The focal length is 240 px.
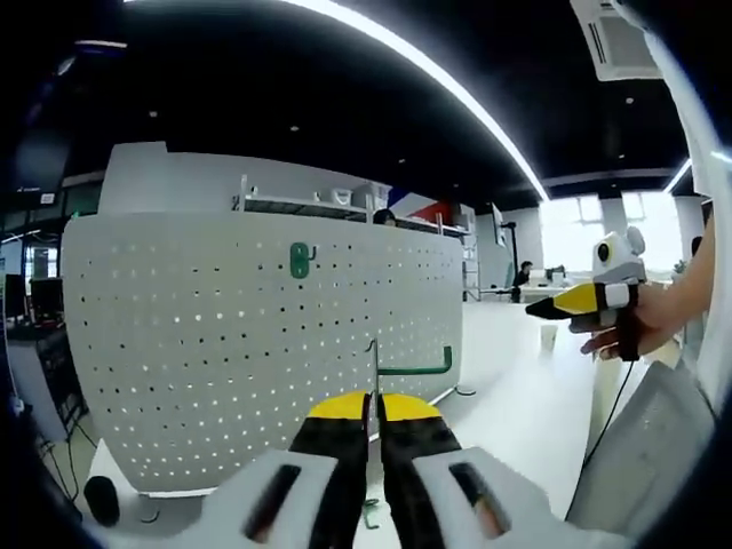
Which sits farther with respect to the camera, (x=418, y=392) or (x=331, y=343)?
(x=418, y=392)

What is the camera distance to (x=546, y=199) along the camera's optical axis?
169.04 inches

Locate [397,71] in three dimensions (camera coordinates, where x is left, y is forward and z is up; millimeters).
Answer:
(-254, 1585, 1888)

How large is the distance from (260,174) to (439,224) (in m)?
2.650

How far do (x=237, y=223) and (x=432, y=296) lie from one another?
1.221 feet

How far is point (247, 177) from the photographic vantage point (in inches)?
96.61

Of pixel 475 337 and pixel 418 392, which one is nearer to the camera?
pixel 418 392

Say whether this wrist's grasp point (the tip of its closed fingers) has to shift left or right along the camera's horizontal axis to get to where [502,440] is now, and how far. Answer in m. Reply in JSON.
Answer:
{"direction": "right", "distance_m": 0.234}

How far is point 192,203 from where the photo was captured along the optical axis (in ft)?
6.672

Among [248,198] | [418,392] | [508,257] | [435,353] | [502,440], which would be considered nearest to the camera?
[502,440]

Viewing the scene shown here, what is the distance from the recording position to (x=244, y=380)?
0.241m

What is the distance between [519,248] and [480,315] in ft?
14.900

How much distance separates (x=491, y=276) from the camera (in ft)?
16.318

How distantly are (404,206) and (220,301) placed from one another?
430.0 cm

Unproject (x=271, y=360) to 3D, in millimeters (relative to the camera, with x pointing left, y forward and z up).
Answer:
(119, 265, -99)

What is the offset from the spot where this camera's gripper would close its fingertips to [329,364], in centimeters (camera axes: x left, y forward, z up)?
(5.2, 19.3, -6.7)

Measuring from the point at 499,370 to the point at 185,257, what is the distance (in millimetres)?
761

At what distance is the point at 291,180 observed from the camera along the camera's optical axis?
9.244ft

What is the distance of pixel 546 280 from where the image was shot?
10.593 ft

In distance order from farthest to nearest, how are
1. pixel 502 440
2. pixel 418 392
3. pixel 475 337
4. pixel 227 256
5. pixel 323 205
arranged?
pixel 323 205 → pixel 475 337 → pixel 418 392 → pixel 502 440 → pixel 227 256

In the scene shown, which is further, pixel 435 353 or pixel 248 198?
pixel 248 198

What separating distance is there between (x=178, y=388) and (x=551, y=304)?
395 mm

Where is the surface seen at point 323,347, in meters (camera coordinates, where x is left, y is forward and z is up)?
(0.062, 0.312, -0.091)

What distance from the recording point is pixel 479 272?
514.2 cm

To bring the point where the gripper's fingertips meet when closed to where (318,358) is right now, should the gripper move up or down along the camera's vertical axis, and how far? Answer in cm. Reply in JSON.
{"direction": "down", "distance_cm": 5.5}

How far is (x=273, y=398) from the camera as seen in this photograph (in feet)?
0.862

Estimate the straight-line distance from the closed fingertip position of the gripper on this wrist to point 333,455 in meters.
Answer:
0.067
